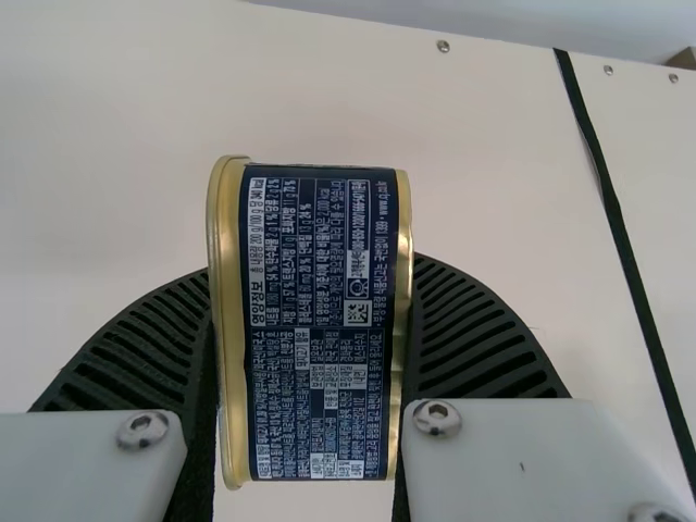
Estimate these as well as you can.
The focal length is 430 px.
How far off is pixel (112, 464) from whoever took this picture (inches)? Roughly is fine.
Close to 2 in.
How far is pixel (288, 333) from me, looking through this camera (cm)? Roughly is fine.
10 cm, roughly.
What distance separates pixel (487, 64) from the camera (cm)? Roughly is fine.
It's about 44 cm away.
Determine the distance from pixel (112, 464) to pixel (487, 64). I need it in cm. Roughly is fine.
Roughly 48 cm.
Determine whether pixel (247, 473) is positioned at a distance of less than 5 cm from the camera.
no
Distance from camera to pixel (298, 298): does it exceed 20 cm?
no
